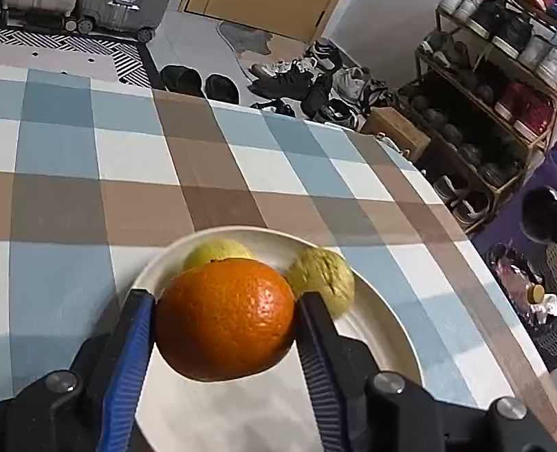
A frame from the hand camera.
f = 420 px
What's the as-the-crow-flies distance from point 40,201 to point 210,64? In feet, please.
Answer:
5
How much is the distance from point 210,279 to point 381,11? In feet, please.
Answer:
8
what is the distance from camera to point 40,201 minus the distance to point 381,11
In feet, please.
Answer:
-6
